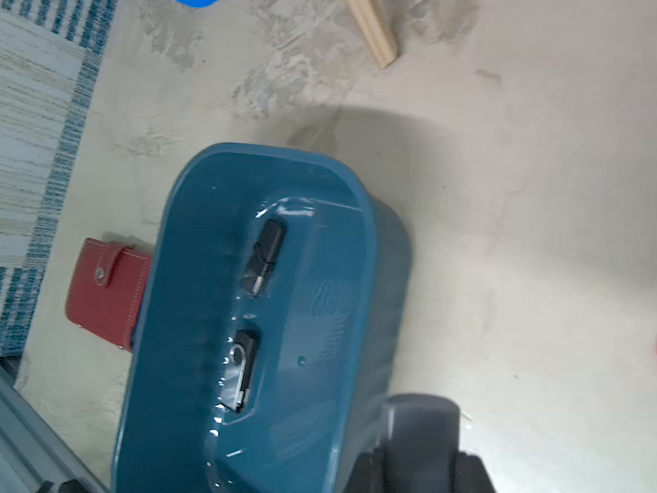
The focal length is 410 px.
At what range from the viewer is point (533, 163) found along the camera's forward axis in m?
0.21

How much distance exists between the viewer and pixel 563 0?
8.46 inches

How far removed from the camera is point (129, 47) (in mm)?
488

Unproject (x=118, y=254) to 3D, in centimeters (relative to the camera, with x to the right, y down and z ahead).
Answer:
(-18.0, 0.7, 41.9)

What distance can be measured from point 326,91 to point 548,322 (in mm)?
220

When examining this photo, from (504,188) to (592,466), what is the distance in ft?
0.47

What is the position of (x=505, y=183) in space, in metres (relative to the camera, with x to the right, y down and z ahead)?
(0.103, -0.034, 0.224)

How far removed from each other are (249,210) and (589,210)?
237 millimetres

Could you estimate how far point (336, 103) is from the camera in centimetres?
30.9

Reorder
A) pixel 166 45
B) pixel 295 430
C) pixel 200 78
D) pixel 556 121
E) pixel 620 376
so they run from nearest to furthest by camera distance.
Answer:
pixel 620 376 → pixel 556 121 → pixel 295 430 → pixel 200 78 → pixel 166 45

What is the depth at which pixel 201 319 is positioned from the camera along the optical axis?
0.32 metres

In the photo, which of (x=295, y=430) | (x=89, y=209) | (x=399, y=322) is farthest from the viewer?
(x=89, y=209)

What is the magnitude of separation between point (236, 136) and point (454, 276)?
0.23 m

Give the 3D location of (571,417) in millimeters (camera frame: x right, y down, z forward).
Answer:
(125, 83, 189)

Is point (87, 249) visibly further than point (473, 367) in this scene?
Yes

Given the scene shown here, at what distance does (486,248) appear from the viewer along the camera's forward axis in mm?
226

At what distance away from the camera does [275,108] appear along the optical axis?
347mm

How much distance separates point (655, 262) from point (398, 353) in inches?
5.96

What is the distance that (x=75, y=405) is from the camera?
0.47 metres

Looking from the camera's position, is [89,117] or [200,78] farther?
[89,117]

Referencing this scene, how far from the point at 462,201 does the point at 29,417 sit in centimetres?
51.3

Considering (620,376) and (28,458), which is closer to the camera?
(620,376)

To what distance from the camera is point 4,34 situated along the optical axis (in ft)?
1.68
